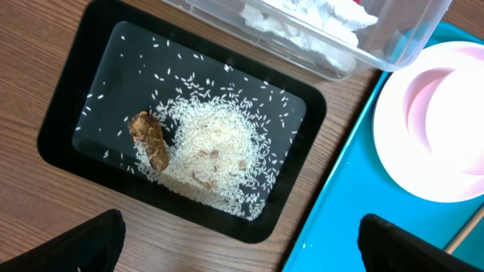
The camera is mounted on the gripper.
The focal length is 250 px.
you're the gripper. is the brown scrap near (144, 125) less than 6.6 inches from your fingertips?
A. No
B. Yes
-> A. No
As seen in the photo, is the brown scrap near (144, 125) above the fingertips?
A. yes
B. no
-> A. yes
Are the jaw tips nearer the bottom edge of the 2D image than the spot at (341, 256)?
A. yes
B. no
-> B. no
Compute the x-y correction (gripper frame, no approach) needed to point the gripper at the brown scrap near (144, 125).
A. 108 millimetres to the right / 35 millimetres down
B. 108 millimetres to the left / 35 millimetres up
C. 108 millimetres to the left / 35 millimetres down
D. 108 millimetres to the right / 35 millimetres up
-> C. 108 millimetres to the left / 35 millimetres down
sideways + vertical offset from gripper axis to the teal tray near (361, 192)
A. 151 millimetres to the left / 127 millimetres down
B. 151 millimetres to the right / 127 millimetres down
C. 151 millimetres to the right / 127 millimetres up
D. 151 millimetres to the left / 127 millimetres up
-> B. 151 millimetres to the right / 127 millimetres down
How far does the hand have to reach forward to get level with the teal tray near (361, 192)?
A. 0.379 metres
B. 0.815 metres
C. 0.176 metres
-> C. 0.176 metres
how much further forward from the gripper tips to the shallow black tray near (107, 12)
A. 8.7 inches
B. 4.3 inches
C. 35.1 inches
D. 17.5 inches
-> A. 8.7 inches
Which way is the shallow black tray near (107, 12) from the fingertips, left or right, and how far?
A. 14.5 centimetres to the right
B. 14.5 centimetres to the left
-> B. 14.5 centimetres to the left
